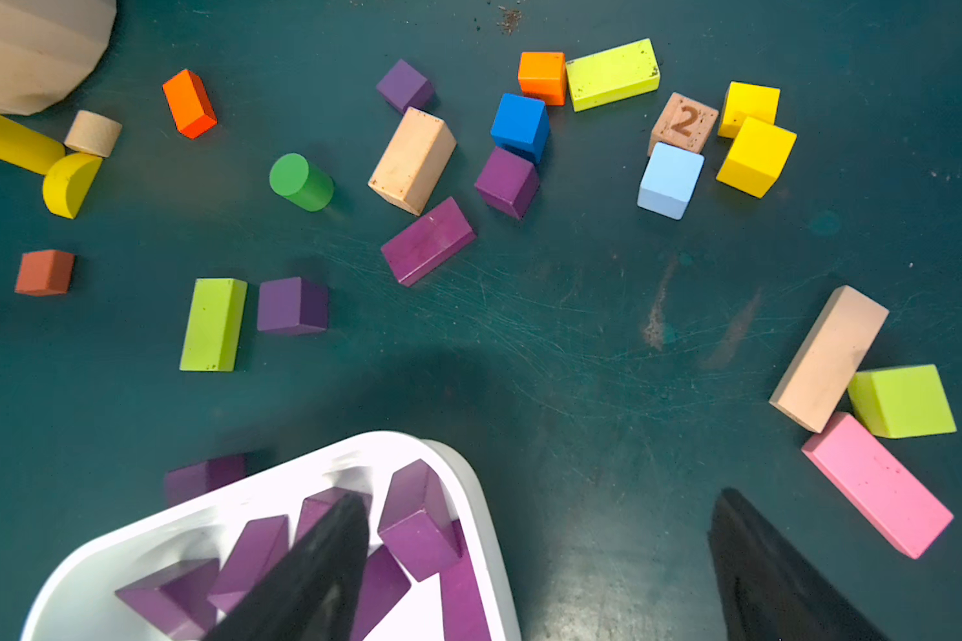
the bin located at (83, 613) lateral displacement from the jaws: left by 243 millimeters
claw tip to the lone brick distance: 268 millimeters
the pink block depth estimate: 221 millimeters
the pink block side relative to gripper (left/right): right
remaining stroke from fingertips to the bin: 72 millimeters
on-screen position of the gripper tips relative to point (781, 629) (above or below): above
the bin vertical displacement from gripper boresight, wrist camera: down by 171 millimeters
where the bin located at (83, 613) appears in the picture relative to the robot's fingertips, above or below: below
